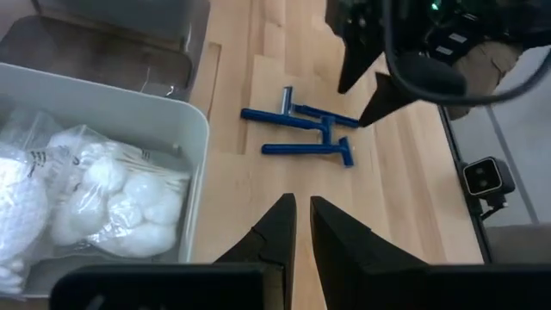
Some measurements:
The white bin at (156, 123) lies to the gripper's left.
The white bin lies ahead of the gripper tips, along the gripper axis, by 13 cm.
